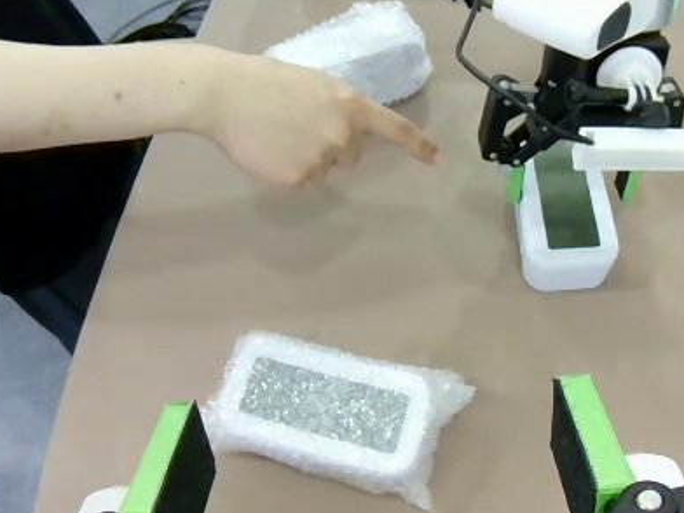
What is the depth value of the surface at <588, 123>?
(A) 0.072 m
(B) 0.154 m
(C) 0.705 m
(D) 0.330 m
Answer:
D
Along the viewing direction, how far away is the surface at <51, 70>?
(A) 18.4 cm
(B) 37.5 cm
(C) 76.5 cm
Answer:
B
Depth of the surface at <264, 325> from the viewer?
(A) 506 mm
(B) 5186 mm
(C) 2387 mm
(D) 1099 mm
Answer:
A
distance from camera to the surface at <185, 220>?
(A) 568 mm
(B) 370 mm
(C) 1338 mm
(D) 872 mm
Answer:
A
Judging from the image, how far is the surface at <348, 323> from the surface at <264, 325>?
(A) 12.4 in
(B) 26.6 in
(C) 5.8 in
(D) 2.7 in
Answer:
D
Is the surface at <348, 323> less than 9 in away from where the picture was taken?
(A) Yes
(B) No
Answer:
B
